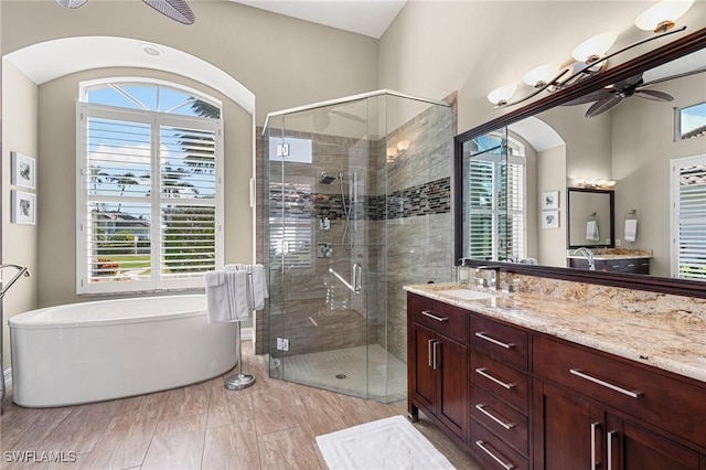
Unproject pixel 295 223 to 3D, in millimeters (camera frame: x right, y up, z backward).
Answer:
(-589, 118, -3396)

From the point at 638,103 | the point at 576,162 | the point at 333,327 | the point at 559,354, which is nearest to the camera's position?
the point at 559,354

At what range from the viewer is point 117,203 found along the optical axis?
3617mm

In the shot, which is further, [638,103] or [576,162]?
[576,162]

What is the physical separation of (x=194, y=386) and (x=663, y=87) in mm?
3598

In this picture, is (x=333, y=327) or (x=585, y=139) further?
(x=333, y=327)

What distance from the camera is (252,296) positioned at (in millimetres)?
2939

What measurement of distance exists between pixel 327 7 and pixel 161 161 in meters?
2.49

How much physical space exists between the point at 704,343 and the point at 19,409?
12.9 feet

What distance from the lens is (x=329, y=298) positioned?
3482 mm

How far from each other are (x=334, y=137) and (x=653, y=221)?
2607mm

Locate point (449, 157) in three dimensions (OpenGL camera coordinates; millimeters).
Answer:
(828, 667, -2865)

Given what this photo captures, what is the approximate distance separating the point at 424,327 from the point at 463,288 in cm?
44

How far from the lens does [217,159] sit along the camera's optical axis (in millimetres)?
4012

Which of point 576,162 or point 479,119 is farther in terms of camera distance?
point 479,119

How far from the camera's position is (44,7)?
9.56ft

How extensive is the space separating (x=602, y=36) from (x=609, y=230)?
928 mm

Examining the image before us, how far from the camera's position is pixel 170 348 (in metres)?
2.78

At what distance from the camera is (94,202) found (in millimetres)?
3525

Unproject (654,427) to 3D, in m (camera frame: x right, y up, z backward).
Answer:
(0.90, -0.57, -1.00)

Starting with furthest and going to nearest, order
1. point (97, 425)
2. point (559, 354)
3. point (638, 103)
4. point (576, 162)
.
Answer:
point (97, 425)
point (576, 162)
point (638, 103)
point (559, 354)

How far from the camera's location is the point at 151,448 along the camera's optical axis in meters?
2.02

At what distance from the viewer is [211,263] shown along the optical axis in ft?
13.1
